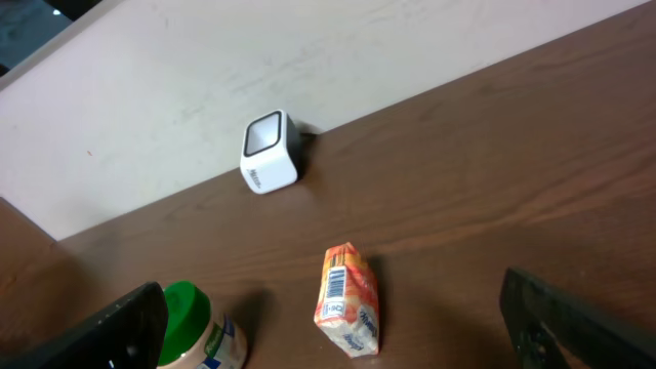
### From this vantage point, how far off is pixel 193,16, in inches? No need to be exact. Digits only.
22

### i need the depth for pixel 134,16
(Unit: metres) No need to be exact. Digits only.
0.56

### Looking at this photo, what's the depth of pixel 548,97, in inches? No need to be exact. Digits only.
15

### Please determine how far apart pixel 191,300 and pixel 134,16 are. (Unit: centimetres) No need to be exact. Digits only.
53

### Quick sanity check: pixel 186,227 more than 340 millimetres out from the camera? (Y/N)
Y

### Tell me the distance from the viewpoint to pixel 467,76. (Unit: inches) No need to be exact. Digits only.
21

